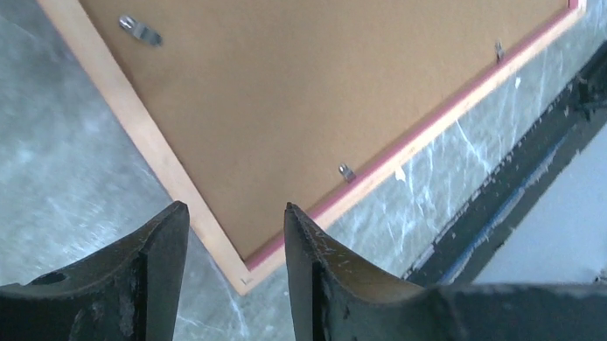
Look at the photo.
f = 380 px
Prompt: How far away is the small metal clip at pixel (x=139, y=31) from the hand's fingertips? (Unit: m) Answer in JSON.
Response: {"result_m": 0.110}

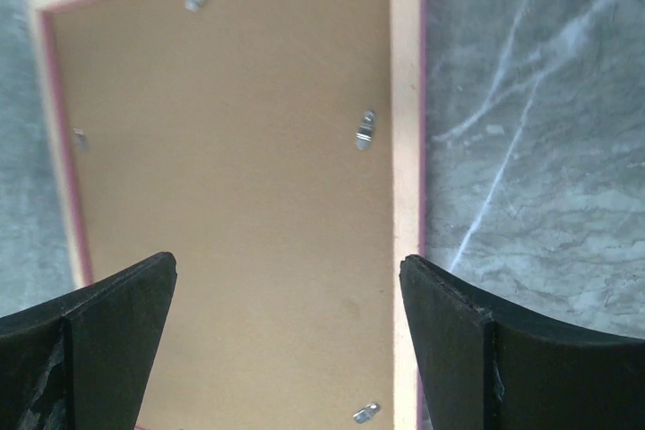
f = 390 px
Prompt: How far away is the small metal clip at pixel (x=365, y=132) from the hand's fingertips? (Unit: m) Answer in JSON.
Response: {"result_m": 0.129}

